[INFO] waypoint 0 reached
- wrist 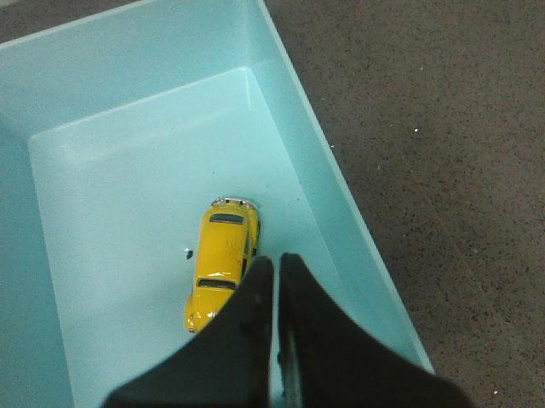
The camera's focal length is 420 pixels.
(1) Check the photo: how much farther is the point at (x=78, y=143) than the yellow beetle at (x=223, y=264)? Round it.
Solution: Approx. 8cm.
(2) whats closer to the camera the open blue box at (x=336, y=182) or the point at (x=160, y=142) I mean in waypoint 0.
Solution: The open blue box at (x=336, y=182).
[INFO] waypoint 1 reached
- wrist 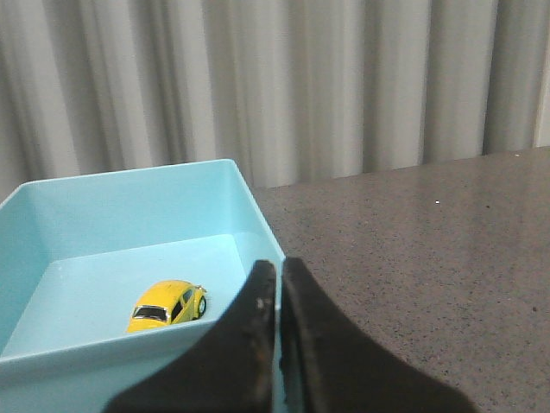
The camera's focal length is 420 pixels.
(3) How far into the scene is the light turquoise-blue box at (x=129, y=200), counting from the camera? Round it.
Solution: Approx. 51cm.
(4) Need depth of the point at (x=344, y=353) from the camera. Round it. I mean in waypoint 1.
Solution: Approx. 7cm.
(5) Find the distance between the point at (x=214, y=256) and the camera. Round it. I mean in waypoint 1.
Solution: Approx. 50cm.
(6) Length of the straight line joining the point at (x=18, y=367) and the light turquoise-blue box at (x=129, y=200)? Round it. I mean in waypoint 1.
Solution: Approx. 30cm.
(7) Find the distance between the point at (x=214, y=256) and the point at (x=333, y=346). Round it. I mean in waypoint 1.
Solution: Approx. 44cm.
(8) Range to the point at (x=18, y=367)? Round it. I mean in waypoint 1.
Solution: Approx. 22cm.
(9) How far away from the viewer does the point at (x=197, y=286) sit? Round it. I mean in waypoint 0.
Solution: Approx. 30cm.
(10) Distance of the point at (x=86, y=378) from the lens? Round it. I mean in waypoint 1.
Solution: Approx. 23cm.
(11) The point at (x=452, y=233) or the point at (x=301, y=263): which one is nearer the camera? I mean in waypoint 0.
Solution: The point at (x=301, y=263).
